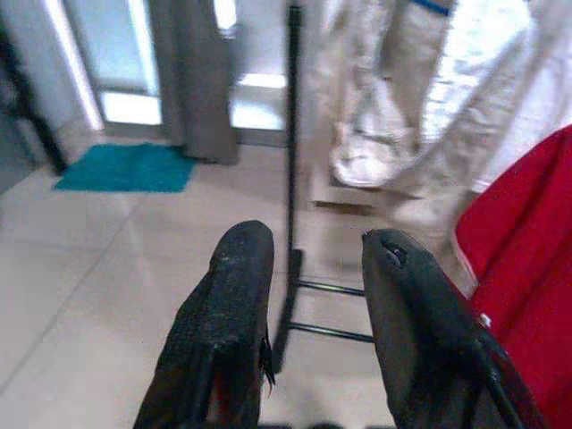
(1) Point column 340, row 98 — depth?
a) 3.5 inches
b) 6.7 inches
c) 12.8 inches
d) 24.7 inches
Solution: d
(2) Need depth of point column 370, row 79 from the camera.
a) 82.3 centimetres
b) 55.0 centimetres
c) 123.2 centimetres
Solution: b
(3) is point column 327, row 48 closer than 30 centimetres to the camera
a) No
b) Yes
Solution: a
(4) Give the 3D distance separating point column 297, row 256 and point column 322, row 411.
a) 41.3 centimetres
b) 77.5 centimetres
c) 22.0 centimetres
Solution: a
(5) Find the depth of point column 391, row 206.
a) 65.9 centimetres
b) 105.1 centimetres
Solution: a
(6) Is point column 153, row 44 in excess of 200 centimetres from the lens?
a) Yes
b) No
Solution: b
